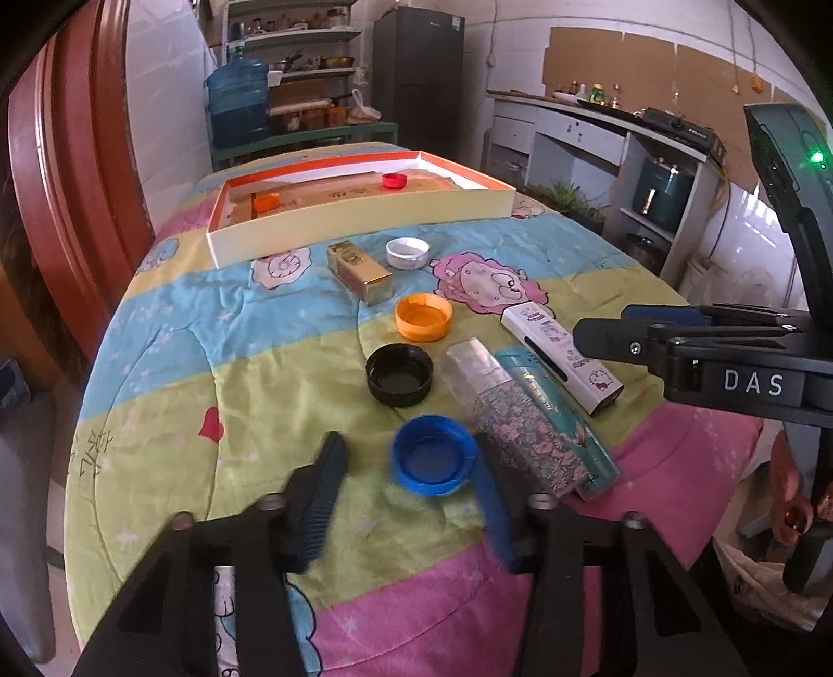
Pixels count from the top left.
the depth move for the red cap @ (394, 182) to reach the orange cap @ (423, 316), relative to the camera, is closer
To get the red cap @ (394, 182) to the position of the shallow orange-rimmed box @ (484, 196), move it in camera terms 9.2 centimeters to the right, 4.8 centimeters down and 5.6 centimeters back.
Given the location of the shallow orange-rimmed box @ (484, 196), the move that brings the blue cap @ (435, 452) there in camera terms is 6.4 centimeters to the right, 19.7 centimeters up and 16.8 centimeters forward.
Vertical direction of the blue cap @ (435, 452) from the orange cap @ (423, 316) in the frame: down
